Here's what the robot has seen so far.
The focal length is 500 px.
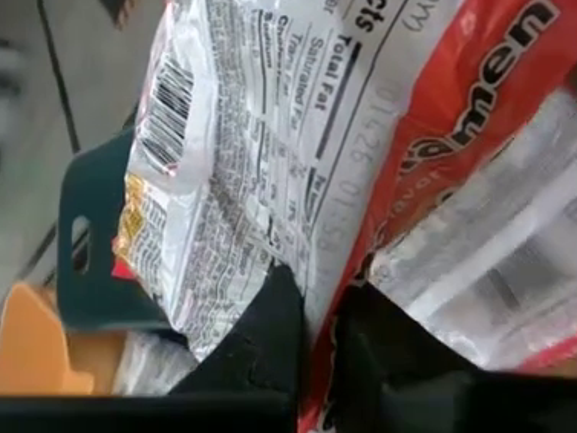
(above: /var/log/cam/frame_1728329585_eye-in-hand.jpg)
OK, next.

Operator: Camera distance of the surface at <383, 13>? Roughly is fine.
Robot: 0.07 meters
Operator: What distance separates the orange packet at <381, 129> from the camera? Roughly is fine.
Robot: 0.08 meters
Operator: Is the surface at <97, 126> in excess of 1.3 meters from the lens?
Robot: Yes
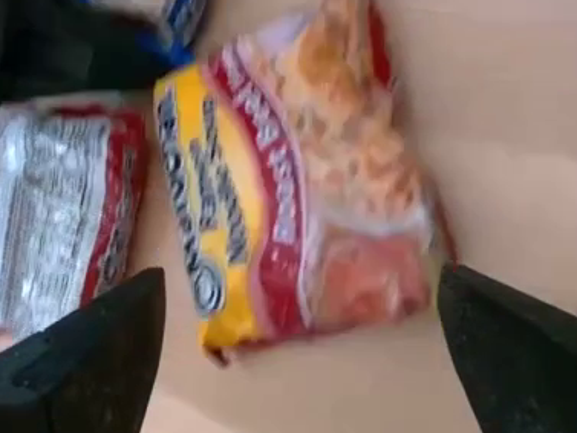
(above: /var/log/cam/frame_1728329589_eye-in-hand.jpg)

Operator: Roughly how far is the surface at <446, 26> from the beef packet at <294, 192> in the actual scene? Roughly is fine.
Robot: 0.09 meters
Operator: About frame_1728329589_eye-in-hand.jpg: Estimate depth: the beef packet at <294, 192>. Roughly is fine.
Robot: 0.17 meters
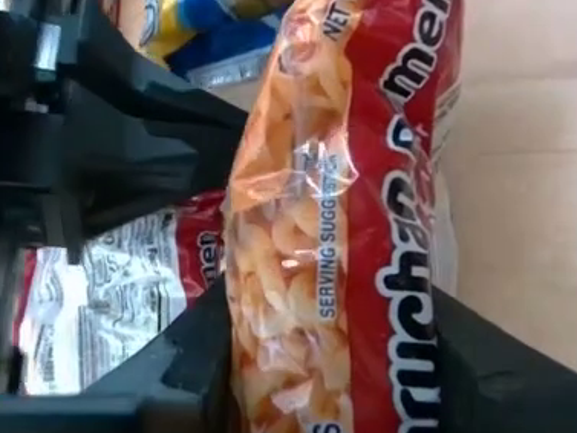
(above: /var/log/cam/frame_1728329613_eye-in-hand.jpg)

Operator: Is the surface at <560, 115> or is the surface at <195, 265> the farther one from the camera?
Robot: The surface at <195, 265>
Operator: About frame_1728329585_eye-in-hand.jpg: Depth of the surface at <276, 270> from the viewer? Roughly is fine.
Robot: 0.10 meters
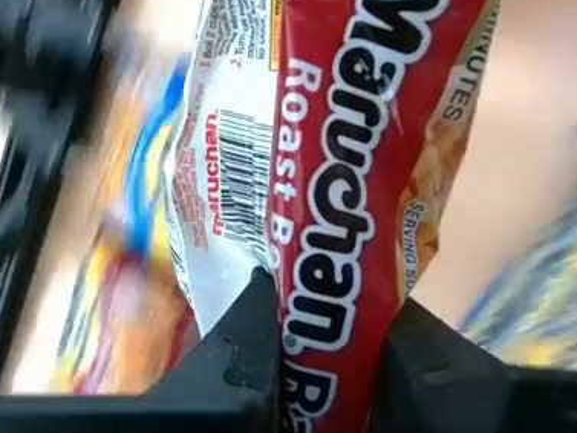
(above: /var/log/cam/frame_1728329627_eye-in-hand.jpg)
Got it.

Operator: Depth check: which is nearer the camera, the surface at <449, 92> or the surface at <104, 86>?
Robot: The surface at <449, 92>
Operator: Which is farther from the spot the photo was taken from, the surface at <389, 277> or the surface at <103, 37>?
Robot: The surface at <103, 37>
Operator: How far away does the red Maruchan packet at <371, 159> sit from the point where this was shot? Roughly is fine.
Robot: 0.08 meters
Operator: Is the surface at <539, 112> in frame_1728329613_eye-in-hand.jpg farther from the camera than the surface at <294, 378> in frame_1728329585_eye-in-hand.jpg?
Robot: Yes
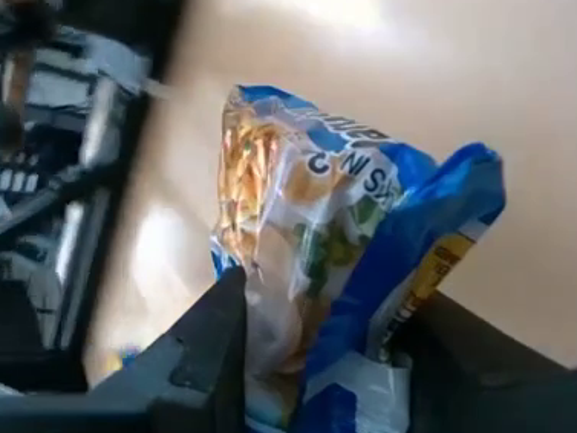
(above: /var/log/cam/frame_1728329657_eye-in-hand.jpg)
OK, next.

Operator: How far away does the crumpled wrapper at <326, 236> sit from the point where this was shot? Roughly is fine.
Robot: 0.07 meters
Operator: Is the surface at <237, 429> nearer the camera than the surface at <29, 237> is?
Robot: Yes
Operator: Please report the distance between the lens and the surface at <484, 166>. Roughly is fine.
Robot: 0.07 meters
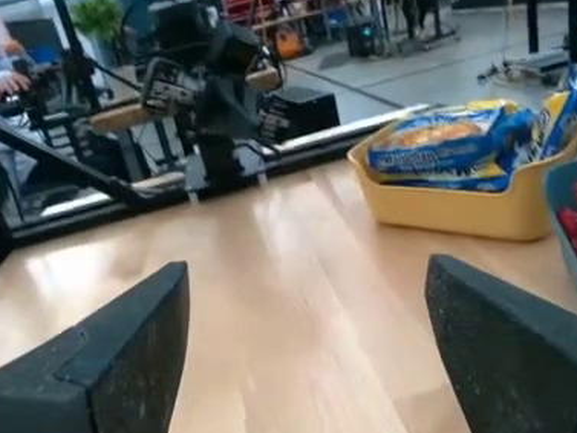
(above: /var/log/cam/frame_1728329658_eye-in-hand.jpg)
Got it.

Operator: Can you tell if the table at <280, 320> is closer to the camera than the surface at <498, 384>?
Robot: No
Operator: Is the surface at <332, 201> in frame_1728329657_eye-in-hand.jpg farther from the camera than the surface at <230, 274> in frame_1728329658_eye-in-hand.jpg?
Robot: No
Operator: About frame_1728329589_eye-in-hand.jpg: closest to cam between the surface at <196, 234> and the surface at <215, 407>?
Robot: The surface at <196, 234>
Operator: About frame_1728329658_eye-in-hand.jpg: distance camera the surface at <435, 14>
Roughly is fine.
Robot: 4.88 meters
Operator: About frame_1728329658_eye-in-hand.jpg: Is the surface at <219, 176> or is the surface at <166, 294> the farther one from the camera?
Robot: The surface at <219, 176>
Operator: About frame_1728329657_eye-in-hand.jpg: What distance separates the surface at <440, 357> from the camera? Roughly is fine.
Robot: 0.07 meters
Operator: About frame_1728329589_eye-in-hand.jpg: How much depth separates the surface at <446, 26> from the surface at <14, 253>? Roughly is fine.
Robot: 0.04 meters
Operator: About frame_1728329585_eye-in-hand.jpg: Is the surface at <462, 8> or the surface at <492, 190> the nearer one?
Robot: The surface at <462, 8>
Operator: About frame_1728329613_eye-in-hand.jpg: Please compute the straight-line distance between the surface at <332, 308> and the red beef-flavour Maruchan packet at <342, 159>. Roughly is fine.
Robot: 0.02 meters
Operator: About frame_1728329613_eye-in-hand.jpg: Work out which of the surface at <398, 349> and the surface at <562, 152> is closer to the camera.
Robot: The surface at <398, 349>
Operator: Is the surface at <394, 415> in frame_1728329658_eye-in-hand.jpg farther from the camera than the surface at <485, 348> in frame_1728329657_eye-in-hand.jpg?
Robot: Yes
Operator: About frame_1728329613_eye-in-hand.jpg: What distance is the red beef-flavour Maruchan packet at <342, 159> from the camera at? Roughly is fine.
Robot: 0.07 meters
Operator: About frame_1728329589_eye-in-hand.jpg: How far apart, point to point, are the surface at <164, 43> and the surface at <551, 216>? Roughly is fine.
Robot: 0.18 meters
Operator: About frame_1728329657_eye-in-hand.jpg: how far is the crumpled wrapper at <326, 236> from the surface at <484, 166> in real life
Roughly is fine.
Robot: 0.02 meters
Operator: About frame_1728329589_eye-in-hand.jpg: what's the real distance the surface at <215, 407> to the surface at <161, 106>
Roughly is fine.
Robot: 0.13 meters
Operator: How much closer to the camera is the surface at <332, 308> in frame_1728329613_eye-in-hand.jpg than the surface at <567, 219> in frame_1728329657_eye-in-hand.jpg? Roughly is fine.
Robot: 0.08 meters
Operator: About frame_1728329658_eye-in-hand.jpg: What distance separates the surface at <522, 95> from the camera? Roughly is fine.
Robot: 3.34 meters
